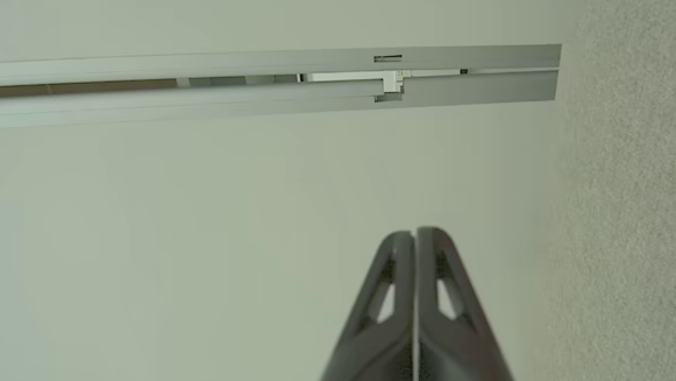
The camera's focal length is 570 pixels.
<question>What depth would a depth sensor at the camera report for pixel (577, 170)? In centimeters, please.</question>
<answer>That's 35.1 cm.</answer>
<question>What's the distance from my viewpoint to pixel (237, 308)? In centimeters, please.</question>
<answer>Depth: 93.9 cm.</answer>
<question>Can you tell me which is farther away, pixel (65, 293) or pixel (614, 304)?</question>
<answer>The more distant is pixel (65, 293).</answer>
<question>Taking 30 cm as the threshold, is pixel (189, 78) beyond it from the camera?</question>
<answer>Yes</answer>
<question>I'd like to know which is nearer the camera: pixel (83, 340) or pixel (230, 113).</question>
<answer>I'd say pixel (230, 113).</answer>
